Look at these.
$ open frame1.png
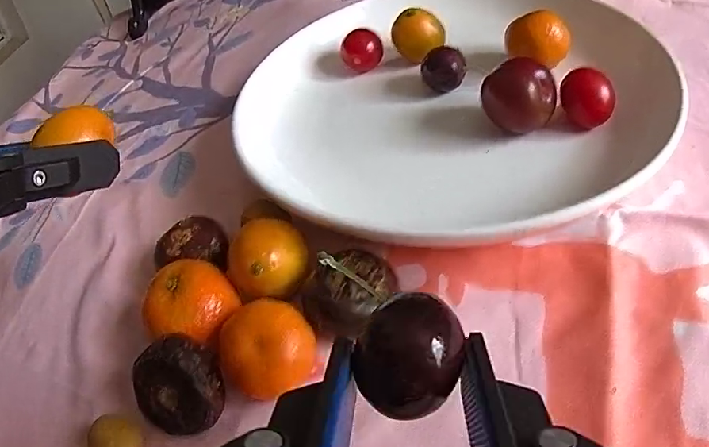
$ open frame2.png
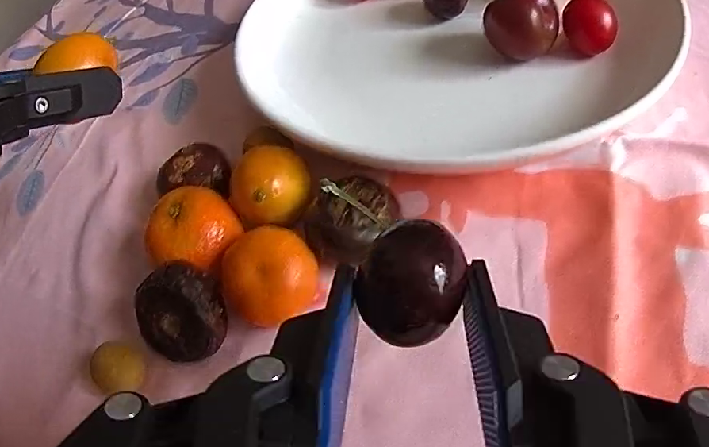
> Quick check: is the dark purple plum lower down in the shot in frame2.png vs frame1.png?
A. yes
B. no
B. no
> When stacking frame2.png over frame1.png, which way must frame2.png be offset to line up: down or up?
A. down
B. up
A. down
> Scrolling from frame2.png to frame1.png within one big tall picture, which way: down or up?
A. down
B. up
B. up
